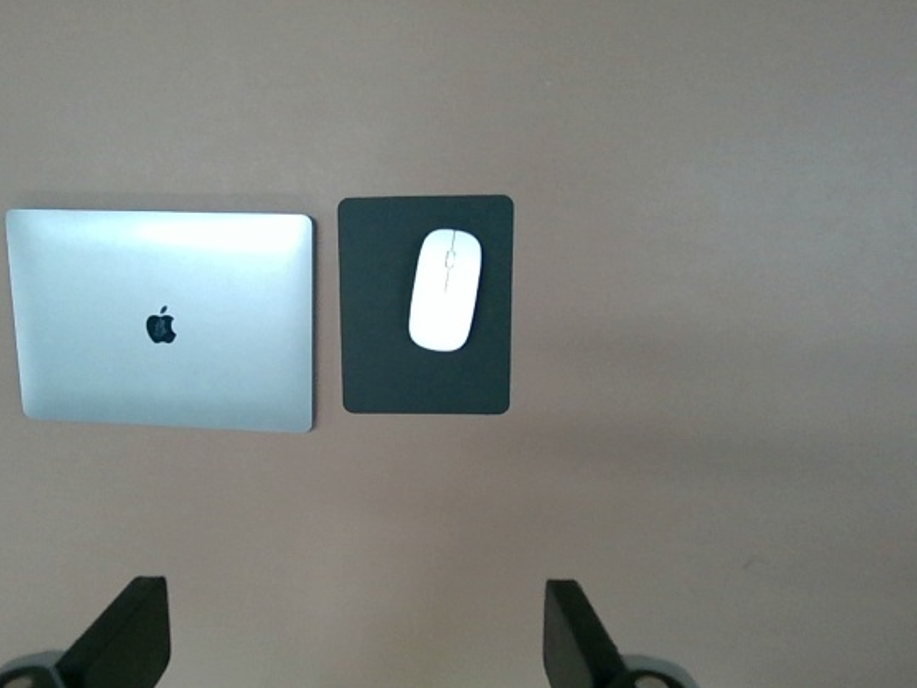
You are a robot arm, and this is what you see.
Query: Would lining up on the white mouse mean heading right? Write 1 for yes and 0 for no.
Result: 1
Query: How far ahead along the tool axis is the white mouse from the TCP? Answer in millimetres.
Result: 423 mm.
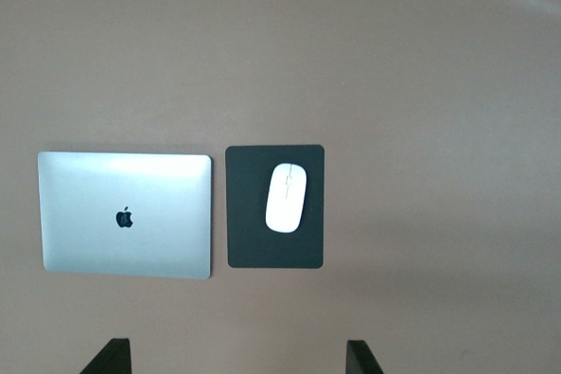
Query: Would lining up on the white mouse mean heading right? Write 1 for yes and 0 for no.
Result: 1
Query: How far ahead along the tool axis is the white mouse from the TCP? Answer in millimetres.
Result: 429 mm.
